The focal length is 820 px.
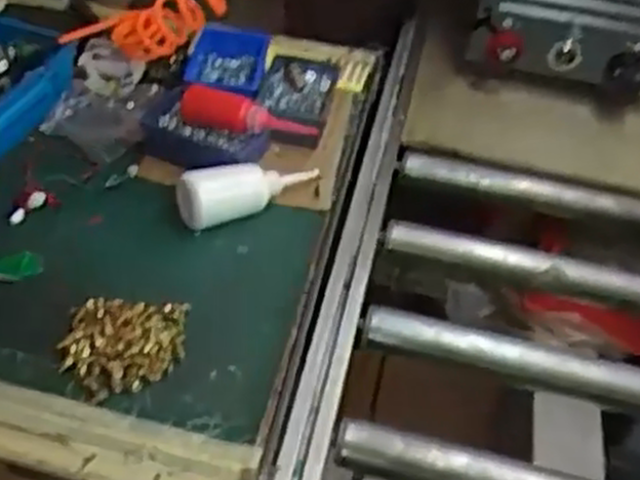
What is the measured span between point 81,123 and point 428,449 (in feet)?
2.002

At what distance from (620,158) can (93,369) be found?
33.03 inches

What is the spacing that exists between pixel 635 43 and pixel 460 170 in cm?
31.6

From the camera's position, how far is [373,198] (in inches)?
41.75

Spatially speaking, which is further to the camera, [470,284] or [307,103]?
[470,284]

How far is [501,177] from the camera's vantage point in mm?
1110

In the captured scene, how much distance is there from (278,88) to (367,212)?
0.692 ft

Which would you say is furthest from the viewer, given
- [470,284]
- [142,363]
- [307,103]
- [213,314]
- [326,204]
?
[470,284]

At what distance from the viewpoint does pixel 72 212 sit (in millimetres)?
907

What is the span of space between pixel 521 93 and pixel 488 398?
484mm

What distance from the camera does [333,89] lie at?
110.0 cm

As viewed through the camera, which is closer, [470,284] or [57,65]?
[57,65]

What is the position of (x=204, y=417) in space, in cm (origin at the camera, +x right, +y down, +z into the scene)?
(-10.3, 15.8, 73.1)

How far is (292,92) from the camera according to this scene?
3.580ft

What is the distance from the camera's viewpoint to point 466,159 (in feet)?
3.652

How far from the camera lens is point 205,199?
929 mm

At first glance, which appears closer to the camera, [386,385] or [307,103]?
[307,103]

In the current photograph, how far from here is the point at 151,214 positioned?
3.105ft

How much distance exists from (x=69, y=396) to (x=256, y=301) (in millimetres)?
213

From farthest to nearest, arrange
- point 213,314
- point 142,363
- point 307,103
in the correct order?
1. point 307,103
2. point 213,314
3. point 142,363

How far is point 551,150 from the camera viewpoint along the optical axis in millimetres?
1260

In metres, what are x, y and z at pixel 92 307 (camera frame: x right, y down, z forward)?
(-0.225, 0.067, 0.801)

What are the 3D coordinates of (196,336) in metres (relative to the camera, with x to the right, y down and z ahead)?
(-0.125, 0.097, 0.824)
